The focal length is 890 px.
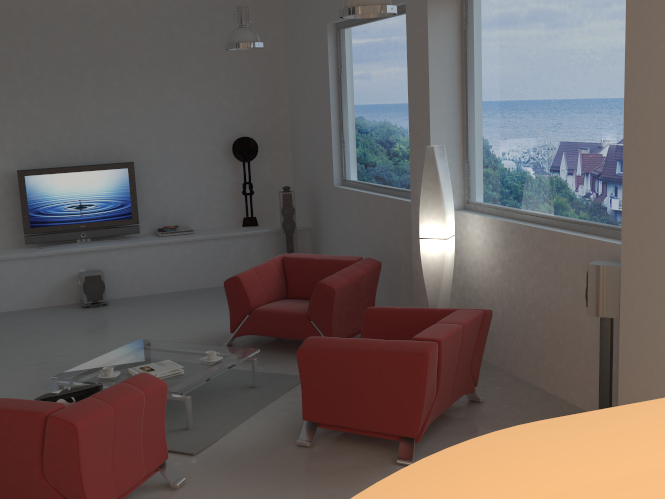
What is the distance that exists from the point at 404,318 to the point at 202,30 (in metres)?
5.98

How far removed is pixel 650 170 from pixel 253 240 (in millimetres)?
6464

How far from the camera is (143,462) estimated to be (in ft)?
16.3

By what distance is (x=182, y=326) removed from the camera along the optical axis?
8931 mm

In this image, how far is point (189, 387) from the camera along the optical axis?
19.8ft

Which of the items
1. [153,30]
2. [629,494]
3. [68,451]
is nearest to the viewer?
[629,494]

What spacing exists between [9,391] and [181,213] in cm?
445

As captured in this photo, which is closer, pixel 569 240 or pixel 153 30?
pixel 569 240

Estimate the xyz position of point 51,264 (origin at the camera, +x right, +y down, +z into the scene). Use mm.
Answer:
(-3240, 171, 10060)

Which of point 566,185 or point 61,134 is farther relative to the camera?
point 61,134

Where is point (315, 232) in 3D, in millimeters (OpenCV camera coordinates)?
(-214, -209, 10973)

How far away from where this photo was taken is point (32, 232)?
10.3 metres

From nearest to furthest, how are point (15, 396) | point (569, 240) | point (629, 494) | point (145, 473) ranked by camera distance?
point (629, 494) < point (145, 473) < point (569, 240) < point (15, 396)

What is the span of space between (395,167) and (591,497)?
7992 millimetres

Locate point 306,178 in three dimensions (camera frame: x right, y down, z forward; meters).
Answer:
(-0.33, -0.88, 11.09)

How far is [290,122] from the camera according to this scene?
11.4 meters

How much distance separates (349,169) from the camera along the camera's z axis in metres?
10.1

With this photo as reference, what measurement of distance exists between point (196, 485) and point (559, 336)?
9.19 feet

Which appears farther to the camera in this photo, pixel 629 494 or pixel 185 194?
pixel 185 194

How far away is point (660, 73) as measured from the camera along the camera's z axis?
4914 mm

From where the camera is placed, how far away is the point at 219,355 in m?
6.79

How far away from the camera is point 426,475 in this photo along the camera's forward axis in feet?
3.78

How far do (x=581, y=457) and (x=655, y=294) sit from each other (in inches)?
168
